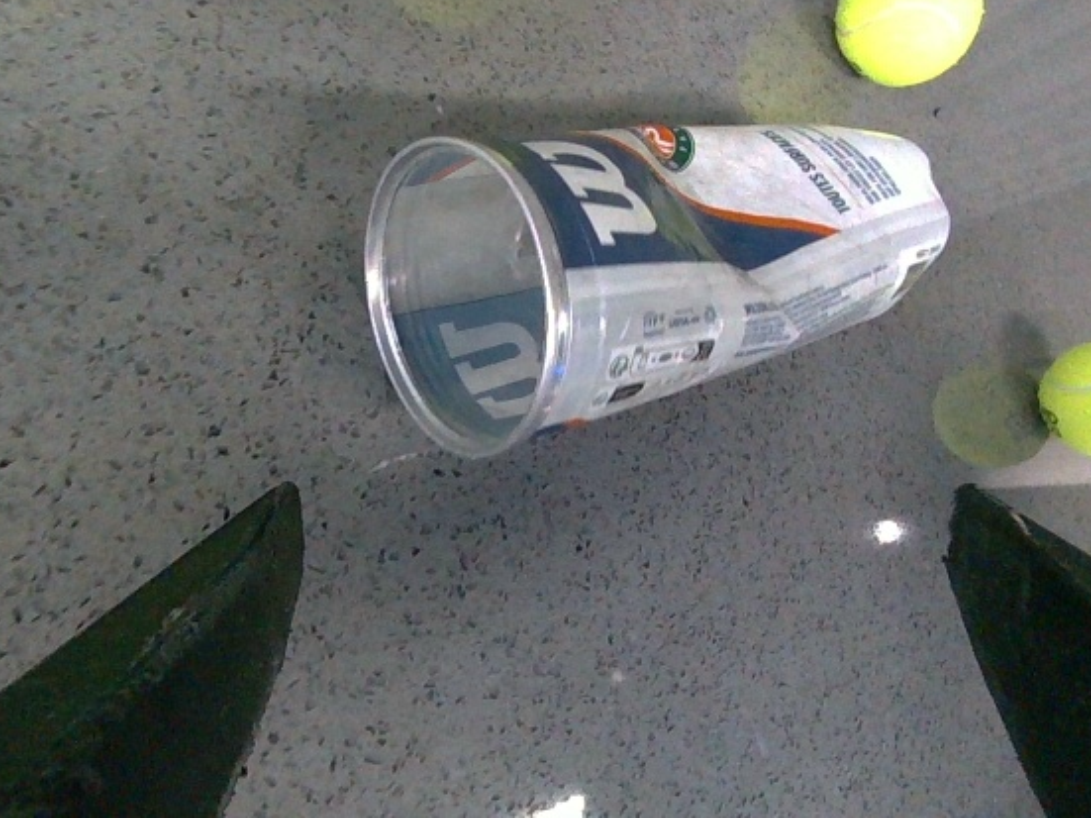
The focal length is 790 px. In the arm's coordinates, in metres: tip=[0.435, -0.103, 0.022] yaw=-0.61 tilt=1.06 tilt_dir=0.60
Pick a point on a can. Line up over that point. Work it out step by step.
Can: at (575, 278)
Going straight down, the gripper lands at: (321, 606)
Error right in the picture ~ 0.018 m
Error up in the picture ~ 0.059 m
Picture right, in the arm's axes = (cos(yaw), sin(yaw)) = (cos(-0.61), sin(-0.61)) = (0.820, -0.573)
Picture up, in the arm's axes = (-sin(yaw), cos(yaw)) = (0.573, 0.820)
Move = error right * picture right + error up * picture up = 0.018 * (0.820, -0.573) + 0.059 * (0.573, 0.820) = (0.049, 0.038) m
New position = tip + move = (0.435, -0.103) + (0.049, 0.038) = (0.484, -0.065) m
Distance to move = sqrt(0.049**2 + 0.038**2) = 0.062 m
Lined up before the move (within 0.02 m)? 0.062 >= 0.02, so no
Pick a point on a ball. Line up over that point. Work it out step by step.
Ball: at (909, 6)
Going straight down, the gripper lands at: (321, 606)
Error right in the picture ~ 0.223 m
Error up in the picture ~ 0.281 m
Picture right, in the arm's axes = (cos(yaw), sin(yaw)) = (cos(-0.61), sin(-0.61)) = (0.820, -0.573)
Picture up, in the arm's axes = (-sin(yaw), cos(yaw)) = (0.573, 0.820)
Move = error right * picture right + error up * picture up = 0.223 * (0.820, -0.573) + 0.281 * (0.573, 0.820) = (0.344, 0.103) m
New position = tip + move = (0.435, -0.103) + (0.344, 0.103) = (0.779, 0.000) m
Distance to move = sqrt(0.344**2 + 0.103**2) = 0.359 m
Lined up before the move (within 0.02 m)? 0.359 >= 0.02, so no
